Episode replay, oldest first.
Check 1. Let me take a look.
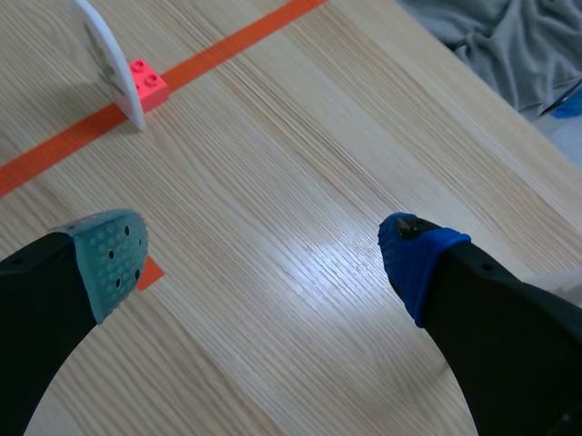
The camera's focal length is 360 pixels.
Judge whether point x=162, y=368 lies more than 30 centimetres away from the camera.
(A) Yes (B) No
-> B
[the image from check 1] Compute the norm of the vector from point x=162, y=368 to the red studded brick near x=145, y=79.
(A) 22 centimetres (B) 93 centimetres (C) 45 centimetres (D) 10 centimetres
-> A
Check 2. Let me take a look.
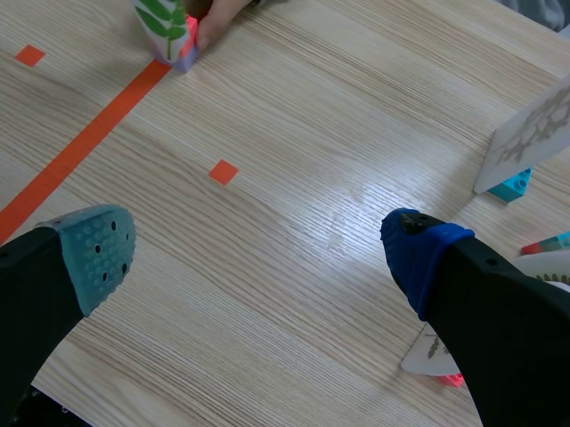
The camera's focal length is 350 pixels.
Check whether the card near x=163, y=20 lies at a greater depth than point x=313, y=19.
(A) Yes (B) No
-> B
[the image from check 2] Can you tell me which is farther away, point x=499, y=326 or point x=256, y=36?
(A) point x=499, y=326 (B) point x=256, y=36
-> B
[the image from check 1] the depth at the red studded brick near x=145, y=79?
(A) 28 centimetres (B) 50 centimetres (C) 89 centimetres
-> A
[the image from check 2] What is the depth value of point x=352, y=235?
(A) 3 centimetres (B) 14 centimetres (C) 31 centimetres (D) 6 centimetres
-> C
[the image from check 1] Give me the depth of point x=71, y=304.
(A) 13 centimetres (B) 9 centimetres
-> B
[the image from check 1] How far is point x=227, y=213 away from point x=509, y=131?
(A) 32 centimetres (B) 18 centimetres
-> A
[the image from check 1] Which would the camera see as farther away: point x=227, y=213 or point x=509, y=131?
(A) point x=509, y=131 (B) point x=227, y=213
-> A
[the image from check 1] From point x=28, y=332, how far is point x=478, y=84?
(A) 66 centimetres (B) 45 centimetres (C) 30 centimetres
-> B
